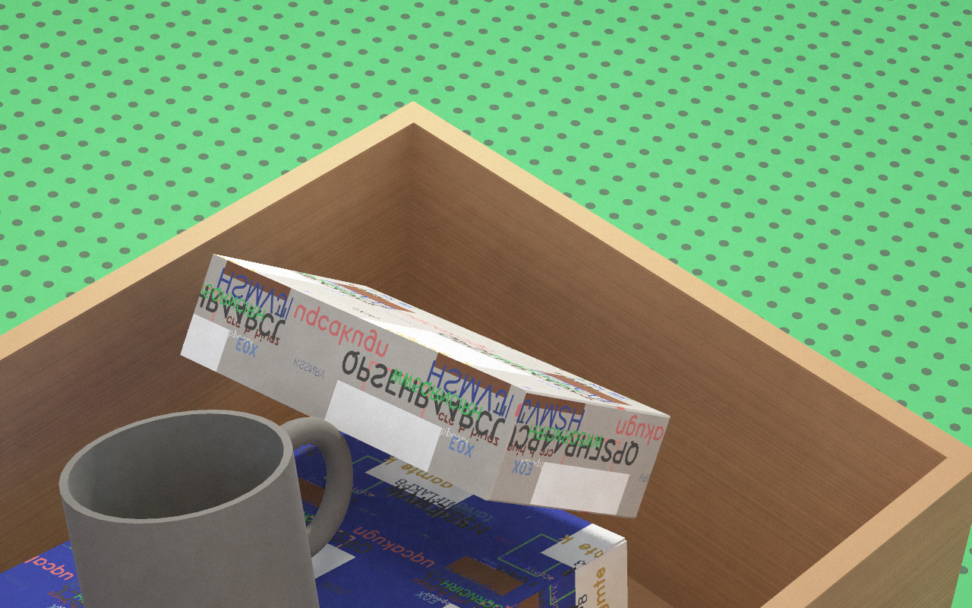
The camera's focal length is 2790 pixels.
From where the camera stands, is point (503,328) or point (329,410) closer?
=> point (329,410)
What is the distance between the box at pixel (426,389) and point (919,272), measured point to point in cm?
=> 46.7 centimetres
how far point (833,353) from the mug at pixel (212,543)
Report lengths in cm.
=> 48.6 centimetres
Pick the nearer of the mug at pixel (212,543) and point (833,353).
=> the mug at pixel (212,543)
Depth reading at the box at pixel (426,389) in cm?
=> 99.3 centimetres
